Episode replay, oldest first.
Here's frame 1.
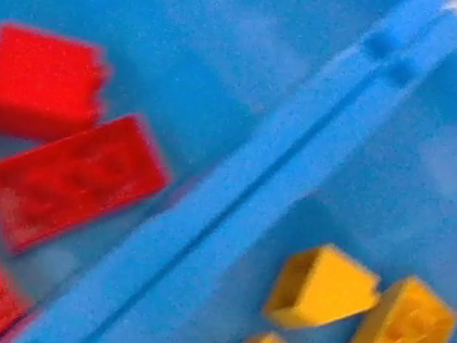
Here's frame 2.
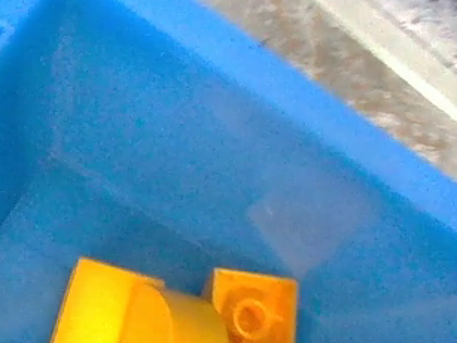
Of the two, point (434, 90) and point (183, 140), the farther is point (434, 90).
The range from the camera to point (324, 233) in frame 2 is 17 cm.
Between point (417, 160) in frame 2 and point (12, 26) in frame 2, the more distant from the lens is point (417, 160) in frame 2.
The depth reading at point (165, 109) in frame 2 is 15 cm.
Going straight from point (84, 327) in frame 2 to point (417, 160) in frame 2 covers 11 cm.
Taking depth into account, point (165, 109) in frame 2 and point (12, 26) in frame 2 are 5 cm apart.
